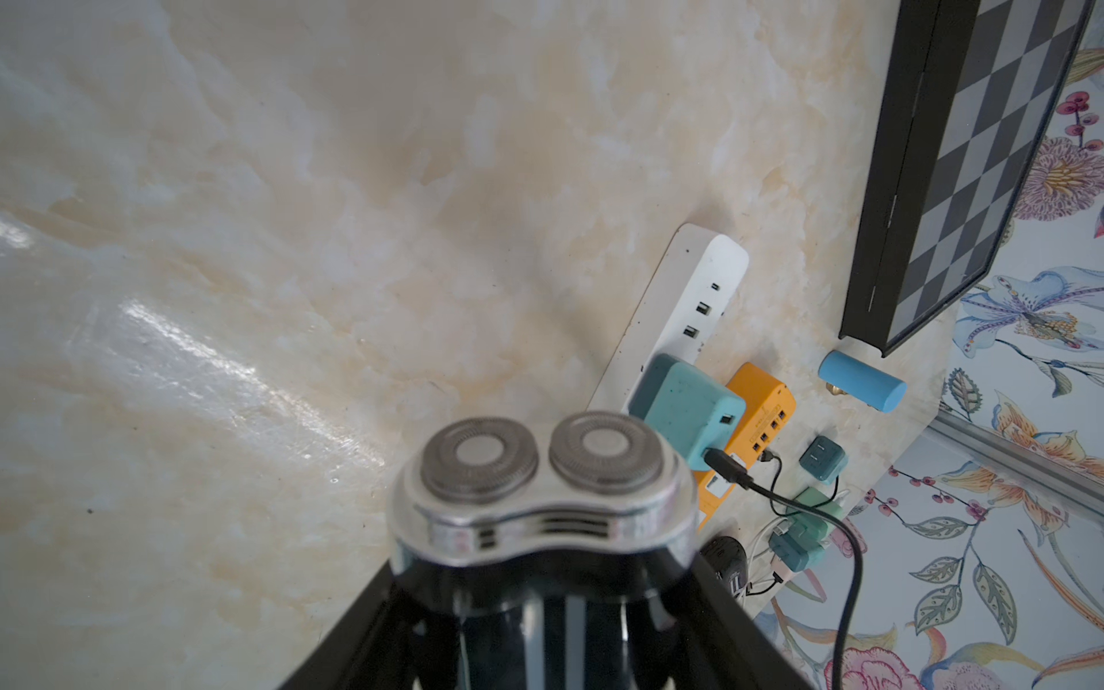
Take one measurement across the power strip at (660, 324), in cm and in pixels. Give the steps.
Real span: about 4.4 cm
Opposite edges: (635, 311), (702, 346)
Apparent span = sqrt((702 - 635)^2 + (346 - 311)^2) = 76 px
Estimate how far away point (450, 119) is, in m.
0.146
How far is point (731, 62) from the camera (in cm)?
19.3
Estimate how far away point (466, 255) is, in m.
0.169
